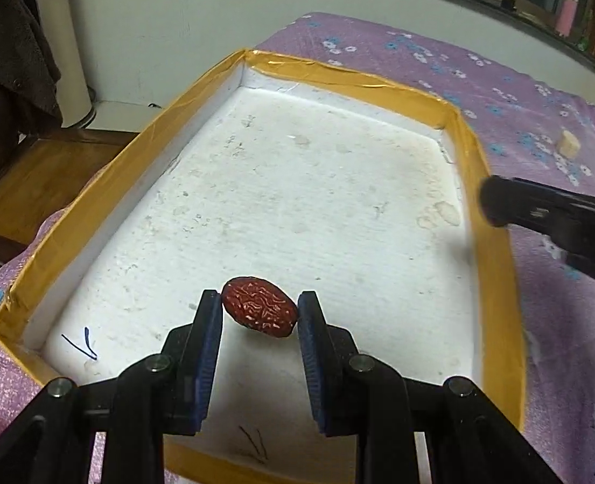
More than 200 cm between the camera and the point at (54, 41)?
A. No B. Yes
A
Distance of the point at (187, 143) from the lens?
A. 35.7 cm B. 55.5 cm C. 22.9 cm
C
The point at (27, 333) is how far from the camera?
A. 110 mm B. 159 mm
A
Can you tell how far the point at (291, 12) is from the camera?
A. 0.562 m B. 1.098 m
B
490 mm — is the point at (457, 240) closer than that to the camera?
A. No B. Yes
B
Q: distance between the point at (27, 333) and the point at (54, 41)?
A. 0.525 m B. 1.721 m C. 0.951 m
B
